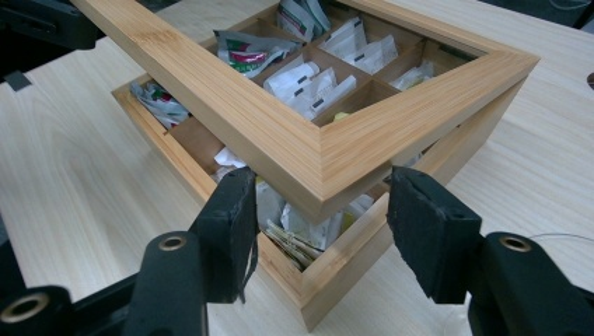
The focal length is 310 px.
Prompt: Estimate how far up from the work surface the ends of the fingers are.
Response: 130 mm

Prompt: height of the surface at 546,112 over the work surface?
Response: 0 mm

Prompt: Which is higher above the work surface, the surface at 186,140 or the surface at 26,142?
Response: the surface at 186,140

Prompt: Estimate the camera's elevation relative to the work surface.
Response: 225 mm

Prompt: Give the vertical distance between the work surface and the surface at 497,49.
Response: 85 mm

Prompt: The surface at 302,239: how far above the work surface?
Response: 67 mm

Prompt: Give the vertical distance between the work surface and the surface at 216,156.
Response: 28 mm

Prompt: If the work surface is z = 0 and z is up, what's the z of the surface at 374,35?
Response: 62 mm

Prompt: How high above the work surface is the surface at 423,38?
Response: 76 mm

